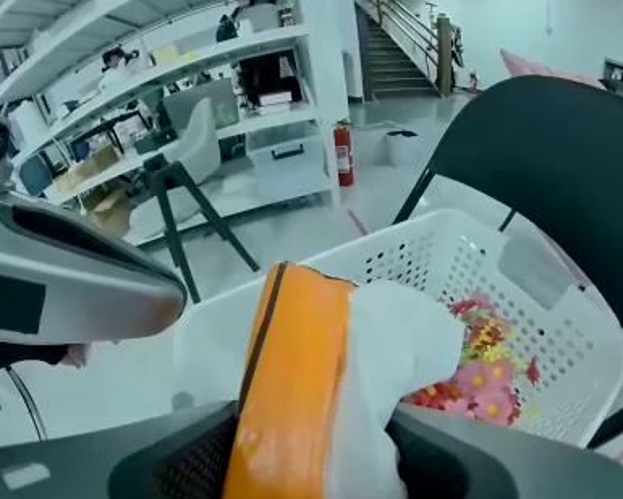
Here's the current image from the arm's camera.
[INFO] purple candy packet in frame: False.
